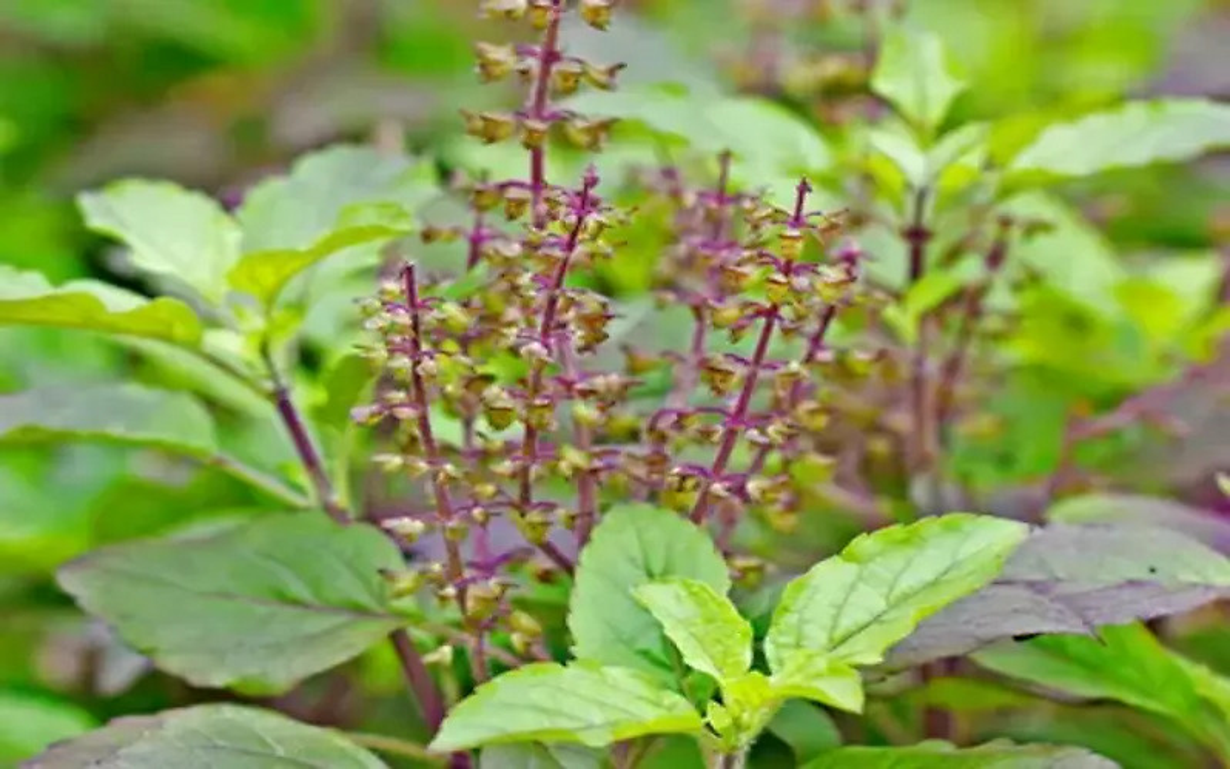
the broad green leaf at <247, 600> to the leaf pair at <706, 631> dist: 0.070 metres
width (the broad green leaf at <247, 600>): 0.021 metres
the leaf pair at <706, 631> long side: 0.069 metres
